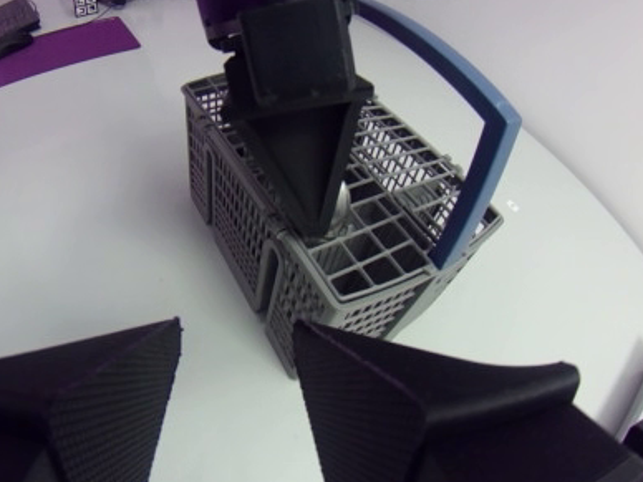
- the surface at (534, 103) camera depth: 621 millimetres.
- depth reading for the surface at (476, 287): 359 millimetres.
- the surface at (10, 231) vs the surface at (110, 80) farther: The surface at (110, 80).
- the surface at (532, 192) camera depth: 503 millimetres.
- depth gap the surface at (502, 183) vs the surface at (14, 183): 186 millimetres.
